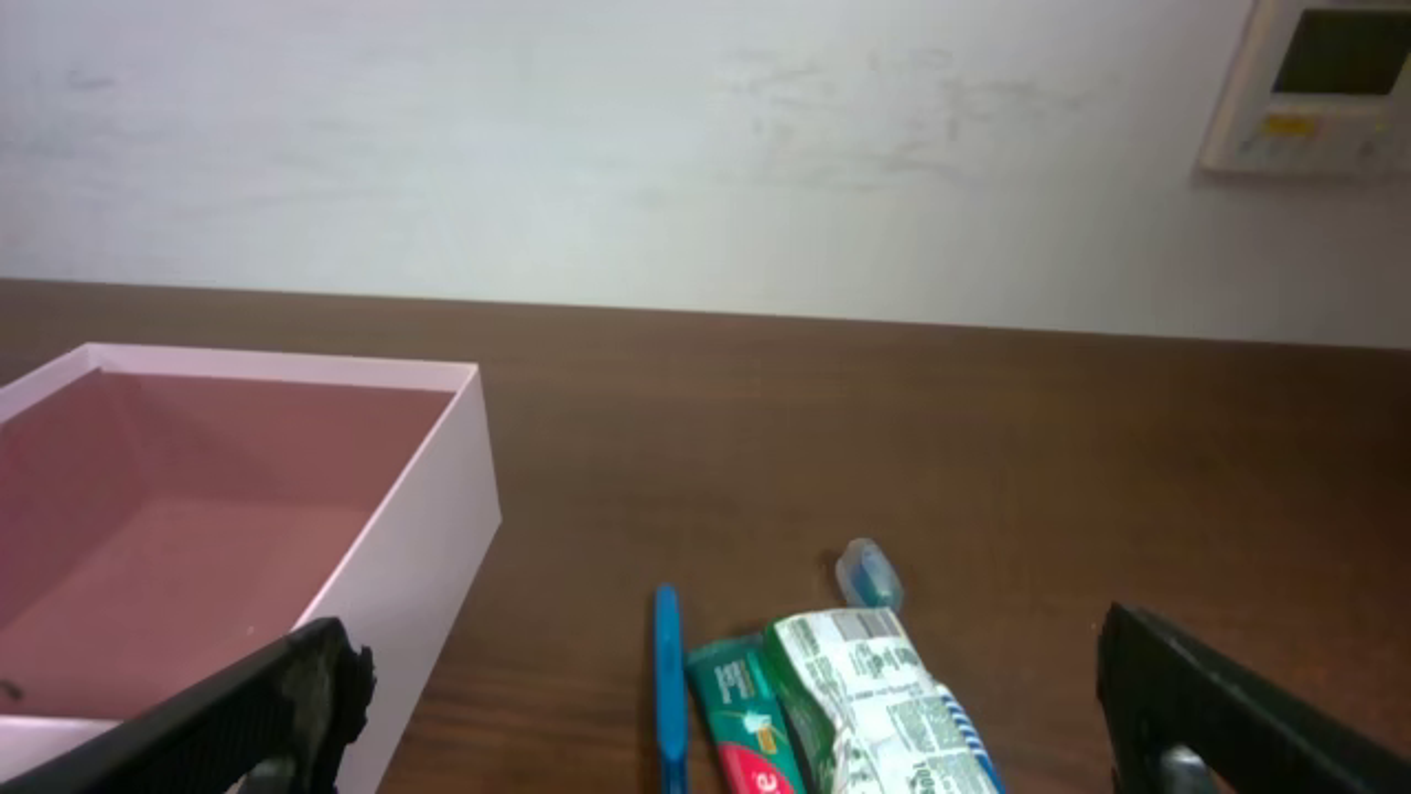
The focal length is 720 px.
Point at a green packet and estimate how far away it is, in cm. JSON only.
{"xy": [885, 746], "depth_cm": 23.3}
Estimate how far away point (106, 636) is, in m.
0.304
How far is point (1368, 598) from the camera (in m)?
0.341
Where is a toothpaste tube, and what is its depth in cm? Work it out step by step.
Position in the image: (728, 676)
Edges: (710, 734), (779, 711)
Size in pixels = √((779 − 710)² + (734 − 711)²) = 73 px
Physical size ≈ 2.6 cm
Distance from the camera = focal length × physical size ÷ size in pixels = 720 × 2.6 ÷ 73 = 25.6 cm
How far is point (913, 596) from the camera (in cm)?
33.7
